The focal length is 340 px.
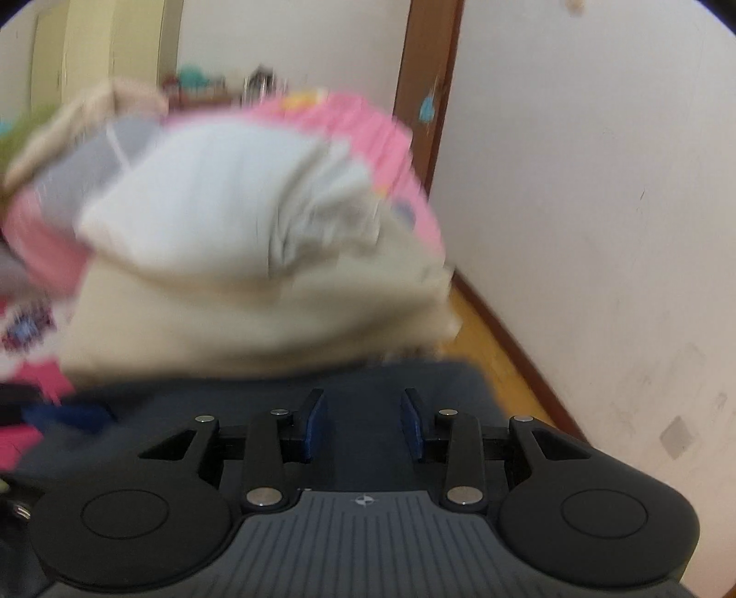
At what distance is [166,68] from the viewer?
1.408 m

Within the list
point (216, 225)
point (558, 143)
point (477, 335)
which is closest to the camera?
point (216, 225)

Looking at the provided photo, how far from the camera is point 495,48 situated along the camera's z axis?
3.511ft

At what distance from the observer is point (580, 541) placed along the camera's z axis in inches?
1.50

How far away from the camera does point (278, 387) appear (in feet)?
0.527

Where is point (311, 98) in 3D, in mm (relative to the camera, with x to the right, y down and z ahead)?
(-79, -328, 442)

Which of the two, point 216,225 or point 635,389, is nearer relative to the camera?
point 216,225

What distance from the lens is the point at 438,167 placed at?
1615 millimetres

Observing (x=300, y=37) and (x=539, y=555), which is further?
(x=300, y=37)

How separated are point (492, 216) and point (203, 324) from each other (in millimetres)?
1288

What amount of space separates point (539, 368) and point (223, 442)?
3.648ft

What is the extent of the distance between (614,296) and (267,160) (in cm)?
91.0

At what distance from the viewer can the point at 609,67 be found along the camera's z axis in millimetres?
599

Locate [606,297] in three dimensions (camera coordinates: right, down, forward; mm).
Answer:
(647, -49, 758)

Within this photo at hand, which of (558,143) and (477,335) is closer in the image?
(558,143)

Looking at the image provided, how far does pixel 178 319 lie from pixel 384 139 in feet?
1.385

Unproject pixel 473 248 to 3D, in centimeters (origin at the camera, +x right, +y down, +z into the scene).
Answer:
(45.3, -28.3, 136.8)

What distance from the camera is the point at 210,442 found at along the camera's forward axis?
7.7 centimetres

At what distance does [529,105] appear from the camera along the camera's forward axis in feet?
3.161

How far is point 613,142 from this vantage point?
2.193 ft

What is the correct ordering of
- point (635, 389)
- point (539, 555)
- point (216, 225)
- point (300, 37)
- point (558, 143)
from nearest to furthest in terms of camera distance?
point (539, 555) < point (216, 225) < point (635, 389) < point (558, 143) < point (300, 37)

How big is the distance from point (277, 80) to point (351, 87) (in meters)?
0.512

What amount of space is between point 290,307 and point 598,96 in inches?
42.70
